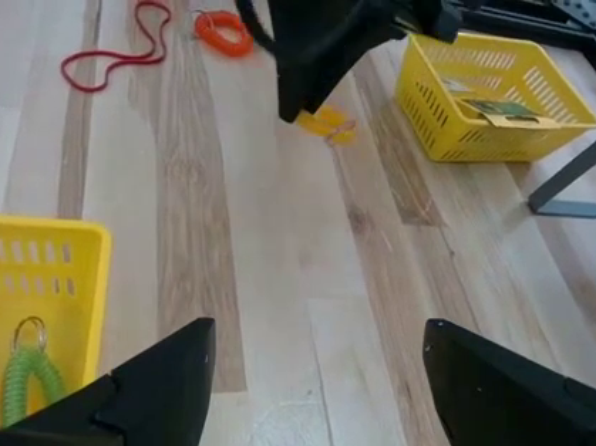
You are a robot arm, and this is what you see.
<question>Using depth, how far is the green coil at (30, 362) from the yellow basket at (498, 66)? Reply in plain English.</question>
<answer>The straight-line distance between the green coil at (30, 362) and the yellow basket at (498, 66) is 46.3 centimetres.</answer>
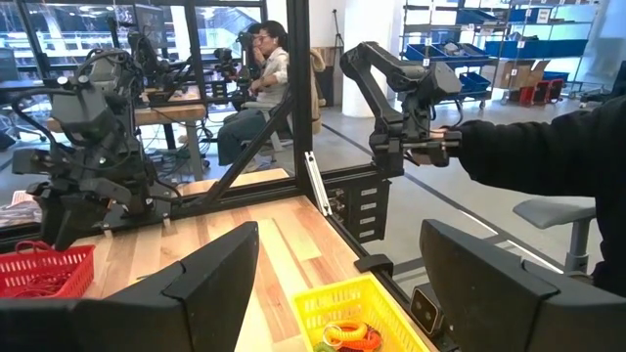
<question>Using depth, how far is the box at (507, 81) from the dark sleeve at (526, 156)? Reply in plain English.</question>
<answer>The straight-line distance between the box at (507, 81) and the dark sleeve at (526, 156) is 533.8 centimetres.</answer>
